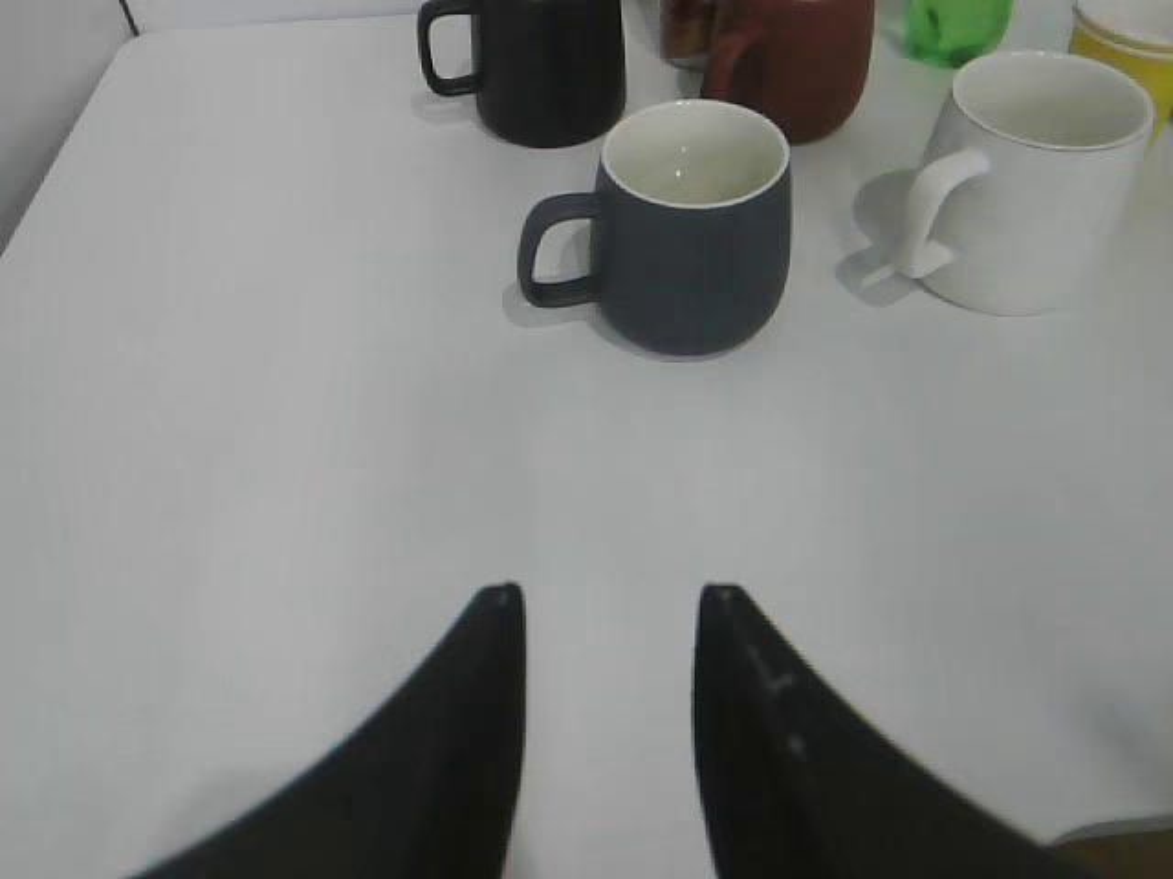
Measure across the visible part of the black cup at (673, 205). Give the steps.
Real size ≈ 11.2 cm
Edge pixels: (621, 337), (716, 100)
Apparent size = √((716 - 621)² + (337 - 100)²) = 255 px
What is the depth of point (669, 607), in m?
0.320
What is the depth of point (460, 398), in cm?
39.1
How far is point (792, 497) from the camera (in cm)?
35.0
